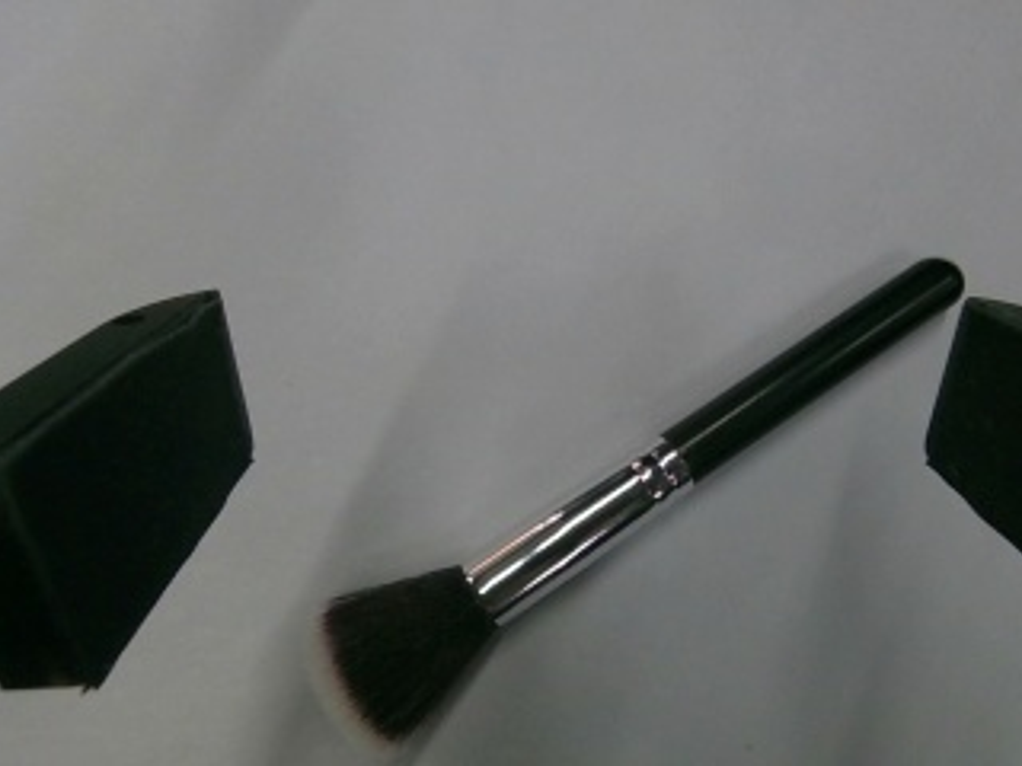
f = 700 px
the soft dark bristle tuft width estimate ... 3 centimetres
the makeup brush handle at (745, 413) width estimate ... 1 centimetre
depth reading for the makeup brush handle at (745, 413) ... 14 centimetres
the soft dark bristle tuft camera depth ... 12 centimetres
